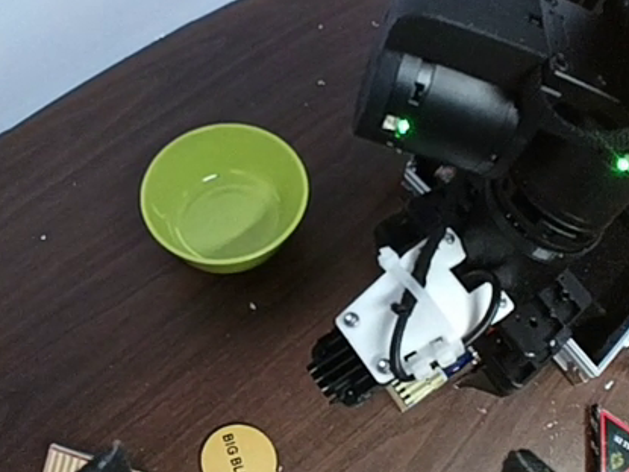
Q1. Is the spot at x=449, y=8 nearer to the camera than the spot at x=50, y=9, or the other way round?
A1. the spot at x=449, y=8

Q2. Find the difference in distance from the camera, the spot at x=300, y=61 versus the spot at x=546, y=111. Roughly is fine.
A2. 33 centimetres

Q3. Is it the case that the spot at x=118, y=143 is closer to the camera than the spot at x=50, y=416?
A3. no

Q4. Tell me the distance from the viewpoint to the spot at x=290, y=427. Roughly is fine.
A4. 31 centimetres

